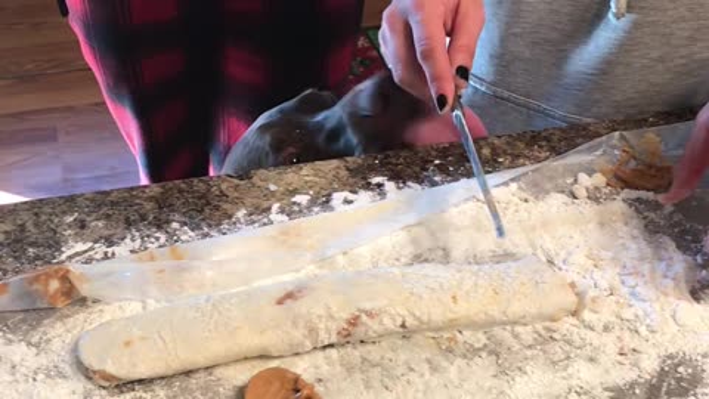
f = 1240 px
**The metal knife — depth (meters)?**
approx. 1.12 metres

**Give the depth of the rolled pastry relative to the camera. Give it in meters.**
approx. 1.02 metres

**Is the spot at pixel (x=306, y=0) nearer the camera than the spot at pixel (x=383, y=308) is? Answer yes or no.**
no

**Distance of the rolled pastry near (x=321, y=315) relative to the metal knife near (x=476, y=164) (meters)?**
approx. 0.21 metres

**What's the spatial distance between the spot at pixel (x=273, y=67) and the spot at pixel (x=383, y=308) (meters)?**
approx. 0.55 metres

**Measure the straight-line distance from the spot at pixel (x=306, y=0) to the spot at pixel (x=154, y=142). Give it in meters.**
approx. 0.25 metres

